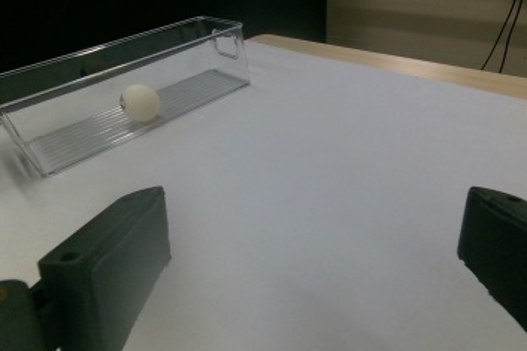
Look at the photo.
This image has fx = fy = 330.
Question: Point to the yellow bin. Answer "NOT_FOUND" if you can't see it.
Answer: NOT_FOUND

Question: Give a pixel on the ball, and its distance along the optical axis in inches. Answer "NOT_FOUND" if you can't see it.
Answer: (141, 102), 12.9 inches

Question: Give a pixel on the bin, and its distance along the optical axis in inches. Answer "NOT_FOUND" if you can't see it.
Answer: (117, 82), 12.0 inches

